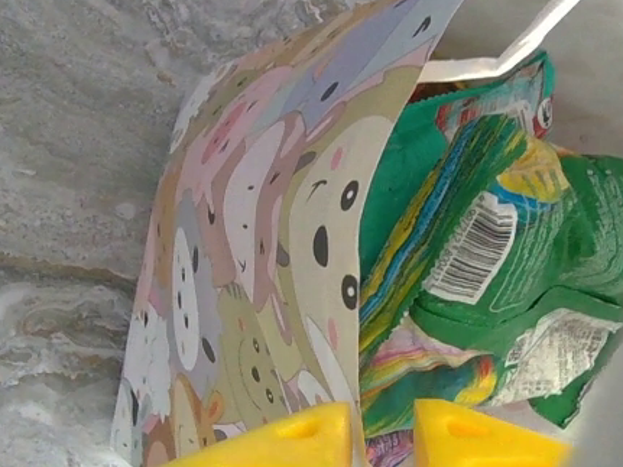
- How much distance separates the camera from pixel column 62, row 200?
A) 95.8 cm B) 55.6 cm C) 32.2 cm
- C) 32.2 cm
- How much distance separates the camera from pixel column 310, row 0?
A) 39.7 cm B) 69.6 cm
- A) 39.7 cm
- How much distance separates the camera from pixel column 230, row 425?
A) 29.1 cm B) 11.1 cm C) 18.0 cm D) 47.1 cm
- C) 18.0 cm
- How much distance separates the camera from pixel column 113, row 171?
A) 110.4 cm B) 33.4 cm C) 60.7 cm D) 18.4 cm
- B) 33.4 cm
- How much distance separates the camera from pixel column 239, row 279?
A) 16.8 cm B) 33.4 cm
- A) 16.8 cm
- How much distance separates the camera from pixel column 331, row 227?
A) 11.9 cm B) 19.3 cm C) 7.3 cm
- A) 11.9 cm
